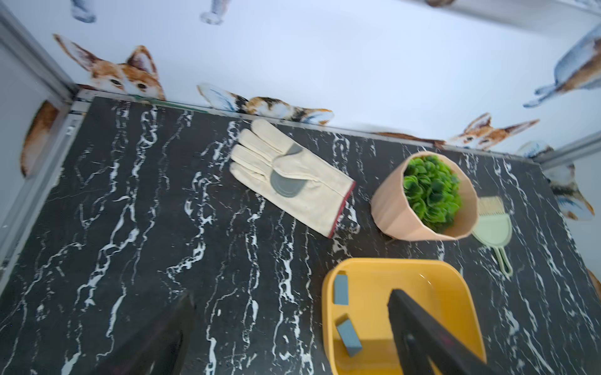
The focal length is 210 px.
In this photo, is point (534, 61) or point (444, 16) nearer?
point (444, 16)

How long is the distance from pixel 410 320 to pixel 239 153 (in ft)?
1.219

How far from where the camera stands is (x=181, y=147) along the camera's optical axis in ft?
1.325

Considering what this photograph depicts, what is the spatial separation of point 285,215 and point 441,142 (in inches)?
18.48

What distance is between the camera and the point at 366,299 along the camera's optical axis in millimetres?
363

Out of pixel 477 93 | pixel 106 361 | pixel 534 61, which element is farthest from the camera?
pixel 477 93

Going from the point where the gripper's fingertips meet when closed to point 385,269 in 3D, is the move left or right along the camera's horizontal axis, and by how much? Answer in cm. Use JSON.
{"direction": "right", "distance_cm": 16.1}

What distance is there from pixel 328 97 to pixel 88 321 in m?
0.519

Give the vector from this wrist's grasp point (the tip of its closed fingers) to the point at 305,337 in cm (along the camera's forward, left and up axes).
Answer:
(23.6, -1.7, -17.7)

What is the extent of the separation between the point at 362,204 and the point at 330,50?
27.5 centimetres

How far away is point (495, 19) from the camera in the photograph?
30.2cm

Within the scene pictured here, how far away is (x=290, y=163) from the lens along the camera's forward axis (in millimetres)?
416

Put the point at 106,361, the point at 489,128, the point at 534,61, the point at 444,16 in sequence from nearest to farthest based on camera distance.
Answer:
the point at 106,361 < the point at 444,16 < the point at 534,61 < the point at 489,128

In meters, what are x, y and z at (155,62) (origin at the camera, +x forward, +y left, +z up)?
(0.378, 0.249, 0.204)

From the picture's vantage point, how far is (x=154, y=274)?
12.71 inches

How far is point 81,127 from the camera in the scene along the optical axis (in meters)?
0.382

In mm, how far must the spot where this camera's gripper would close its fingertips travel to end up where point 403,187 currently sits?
299

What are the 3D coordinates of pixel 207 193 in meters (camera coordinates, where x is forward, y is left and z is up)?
(0.381, 0.158, -0.018)

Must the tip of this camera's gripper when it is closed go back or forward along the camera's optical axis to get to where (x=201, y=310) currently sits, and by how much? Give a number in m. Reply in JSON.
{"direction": "forward", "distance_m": 0.223}

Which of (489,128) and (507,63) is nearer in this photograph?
(507,63)

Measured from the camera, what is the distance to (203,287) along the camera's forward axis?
1.080 feet

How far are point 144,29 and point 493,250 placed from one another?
770 millimetres

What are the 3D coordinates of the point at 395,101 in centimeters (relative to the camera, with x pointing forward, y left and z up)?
(44.2, -21.3, 16.2)

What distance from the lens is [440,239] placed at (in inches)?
12.26

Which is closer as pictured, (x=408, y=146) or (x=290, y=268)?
(x=290, y=268)

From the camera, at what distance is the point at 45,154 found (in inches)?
15.54

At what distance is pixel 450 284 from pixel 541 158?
0.549 metres
